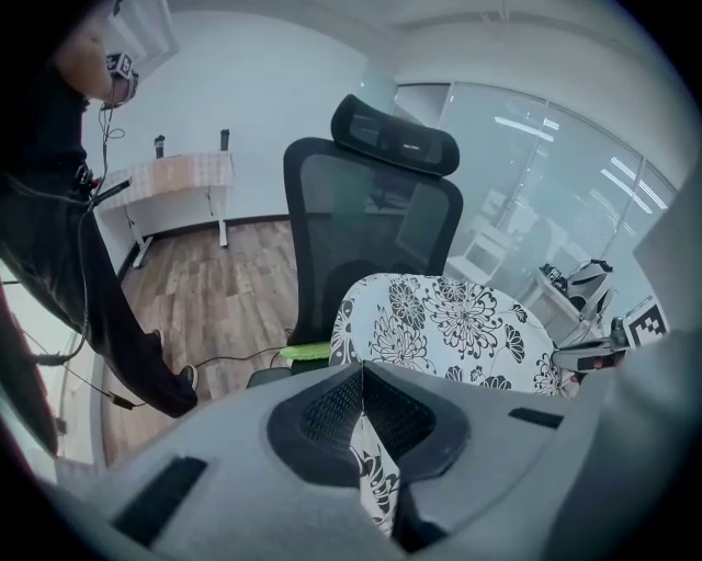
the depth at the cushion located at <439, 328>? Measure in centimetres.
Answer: 24
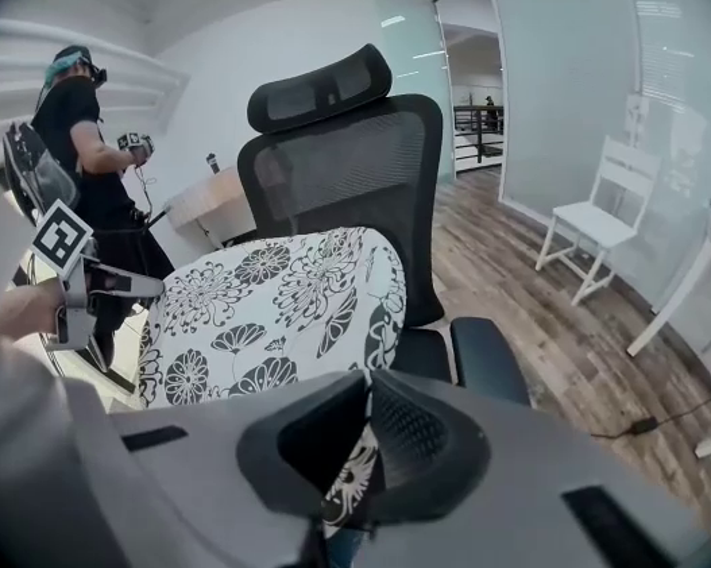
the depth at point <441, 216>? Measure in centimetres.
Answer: 177
